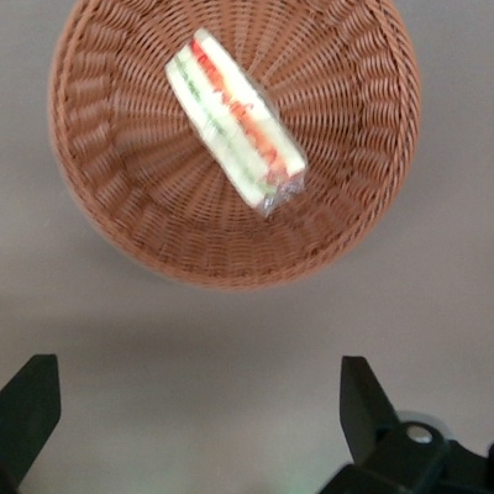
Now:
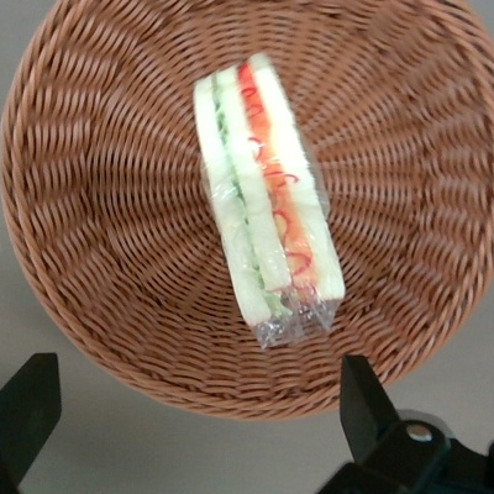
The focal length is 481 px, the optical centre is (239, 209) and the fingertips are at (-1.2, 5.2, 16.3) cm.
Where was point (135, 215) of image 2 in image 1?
[161, 175]
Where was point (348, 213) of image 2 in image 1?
[308, 113]
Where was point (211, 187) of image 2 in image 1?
[200, 132]
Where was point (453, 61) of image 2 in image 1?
out of view
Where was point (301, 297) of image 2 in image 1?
[278, 177]
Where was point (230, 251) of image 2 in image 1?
[226, 167]
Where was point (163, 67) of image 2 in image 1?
[140, 64]
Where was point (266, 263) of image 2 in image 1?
[249, 165]
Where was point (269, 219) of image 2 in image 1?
[243, 137]
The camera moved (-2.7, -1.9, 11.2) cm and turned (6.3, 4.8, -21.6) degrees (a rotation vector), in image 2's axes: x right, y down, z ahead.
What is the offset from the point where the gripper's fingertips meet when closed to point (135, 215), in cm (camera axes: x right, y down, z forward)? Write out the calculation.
In image 1: (161, 175)
Lens distortion: small
With the camera's turn undone = (161, 175) rotated by (-6.3, -4.8, 21.6) degrees = (129, 192)
Shift in y = 192 - 215 = -23 px
Pixels from centre = 192 - 209 = -17 px
Depth = (focal length * move down - pixels from centre * move ahead) / shift = (481 * (-1.9) - (-17) * 11.2) / (-23) = (-913.9 - (-190.4)) / (-23) = -723.5 / (-23) = 31.5 cm
Right of the camera = (x - centre x) * depth / focal length = (135 - 239) * 31.5 / 481 = -6.8 cm
Down from the camera = (y - centre y) * depth / focal length = (215 - 209) * 31.5 / 481 = 0.4 cm
Offset = (right, down, depth) - fingertips = (-6.8, 0.4, 31.5) - (-1.2, 5.2, 16.3) = (-5.6, -4.8, 15.2) cm
Between the fingers? no
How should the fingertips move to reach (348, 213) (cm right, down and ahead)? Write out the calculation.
In image 1: (308, 113)
Lens distortion: small
With the camera's turn undone = (308, 113) rotated by (-6.3, -4.8, 21.6) degrees = (288, 190)
Shift in x = 288 - 348 = -60 px
Pixels from centre = 288 - 239 = 49 px
Depth = (focal length * move right - pixels from centre * move ahead) / shift = (481 * (-2.7) - 49 * 11.2) / (-60) = (-1298.7 - 548.8) / (-60) = -1847.5 / (-60) = 30.8 cm
Right of the camera = (x - centre x) * depth / focal length = (348 - 239) * 30.8 / 481 = 7.0 cm
Down from the camera = (y - centre y) * depth / focal length = (213 - 209) * 30.8 / 481 = 0.3 cm
Offset = (right, down, depth) - fingertips = (7.0, 0.3, 30.8) - (-1.2, 5.2, 16.3) = (8.2, -4.9, 14.5) cm
Between the fingers? no
